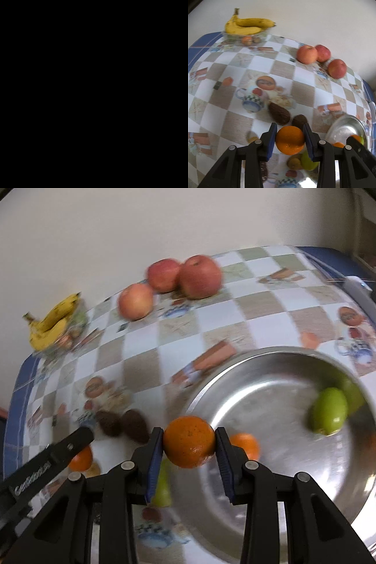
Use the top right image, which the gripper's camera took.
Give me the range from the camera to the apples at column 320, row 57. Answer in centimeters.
29.0 cm
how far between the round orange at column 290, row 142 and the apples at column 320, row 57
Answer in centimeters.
30.8 cm
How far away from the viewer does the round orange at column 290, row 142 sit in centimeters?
9.0 cm
